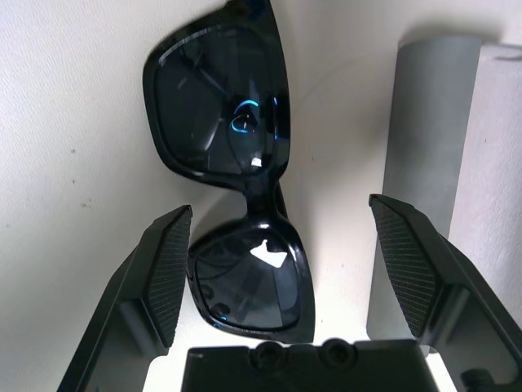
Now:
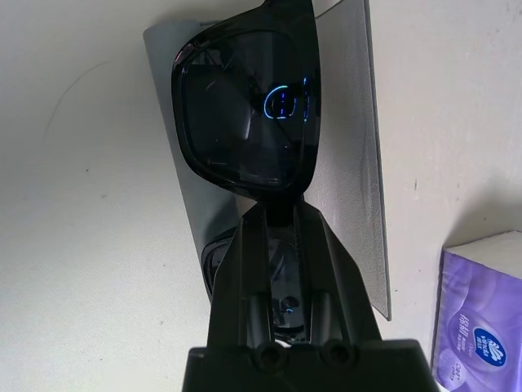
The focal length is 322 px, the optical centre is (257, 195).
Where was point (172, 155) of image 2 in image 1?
[385, 171]
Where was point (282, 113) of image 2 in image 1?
moved
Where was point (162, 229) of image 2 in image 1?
[353, 239]
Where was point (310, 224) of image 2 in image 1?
on the gripper
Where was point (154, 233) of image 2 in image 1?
[345, 242]
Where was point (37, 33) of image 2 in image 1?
[320, 33]
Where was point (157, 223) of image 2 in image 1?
[350, 233]
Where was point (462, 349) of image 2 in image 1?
out of view
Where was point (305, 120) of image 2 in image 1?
moved
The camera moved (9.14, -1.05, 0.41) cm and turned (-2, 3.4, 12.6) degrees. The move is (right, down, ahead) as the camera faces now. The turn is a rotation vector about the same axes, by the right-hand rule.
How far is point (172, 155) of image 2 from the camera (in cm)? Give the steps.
Same point in image 1: (385, 171)
Lens distortion: small
With the camera's turn undone = (385, 171) rotated by (2, -3.4, -12.6) degrees = (355, 135)
Parallax in x = 355 - 172 = 183 px
Pixels from centre = 355 - 257 = 98 px
Depth = (focal length * move right - pixels from centre * move ahead) / parallax = (322 * 9.14 - 98 * 0.41) / 183 = (2943.08 - 40.18) / 183 = 2902.9 / 183 = 15.9 cm
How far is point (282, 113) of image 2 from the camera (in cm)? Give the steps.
Same point in image 1: it moved, so can't triangulate
Depth: about 11.4 cm
